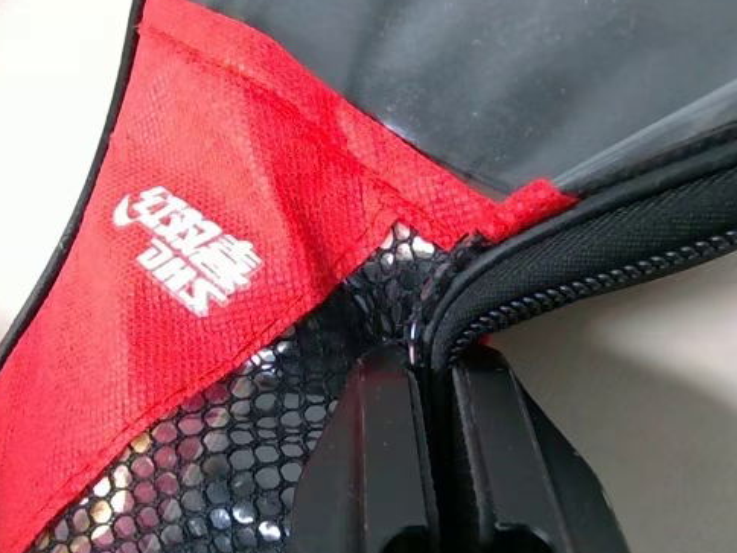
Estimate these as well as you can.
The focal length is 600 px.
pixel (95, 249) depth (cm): 12.3
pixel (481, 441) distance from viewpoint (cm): 6.6
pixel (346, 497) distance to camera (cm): 6.2
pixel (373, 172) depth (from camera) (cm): 9.8
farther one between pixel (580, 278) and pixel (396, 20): pixel (396, 20)
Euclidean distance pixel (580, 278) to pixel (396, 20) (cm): 6.3
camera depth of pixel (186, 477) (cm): 9.9
